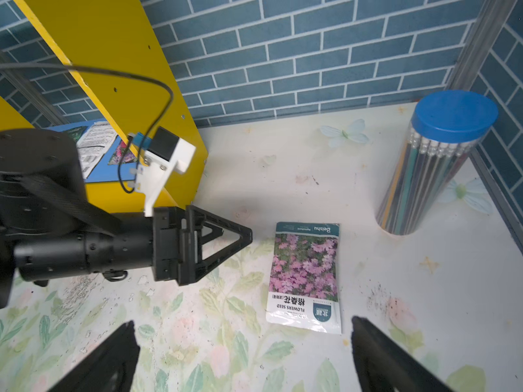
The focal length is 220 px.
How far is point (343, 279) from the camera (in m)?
0.360
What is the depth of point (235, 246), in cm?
23.0
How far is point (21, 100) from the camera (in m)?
0.700
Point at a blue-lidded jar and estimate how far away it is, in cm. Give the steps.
Position in the image: (454, 117)
Edges: (406, 142), (453, 176)
Size in pixels = √((453 − 406)² + (176 − 142)²) = 58 px
True size ≈ 6.6 cm
Distance from the camera = focal length × true size / size in pixels = 220 × 6.6 / 58 = 25.0 cm
